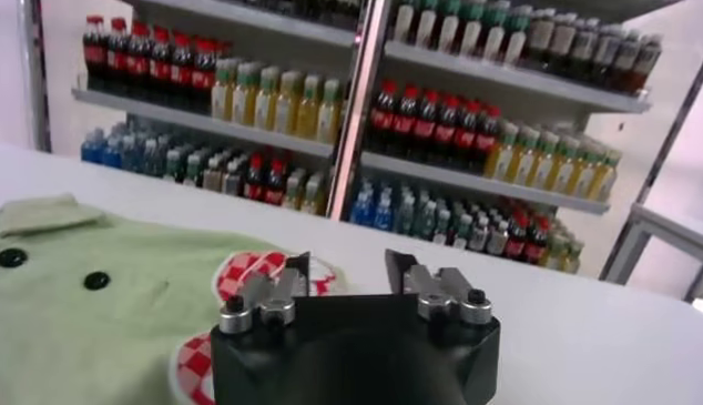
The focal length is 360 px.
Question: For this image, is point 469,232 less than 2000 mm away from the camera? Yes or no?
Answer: Yes.

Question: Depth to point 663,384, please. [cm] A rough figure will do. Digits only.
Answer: 28

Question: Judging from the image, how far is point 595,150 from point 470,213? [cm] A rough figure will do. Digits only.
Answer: 45

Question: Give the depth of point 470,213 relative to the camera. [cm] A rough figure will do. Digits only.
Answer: 136

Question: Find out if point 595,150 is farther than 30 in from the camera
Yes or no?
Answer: Yes.

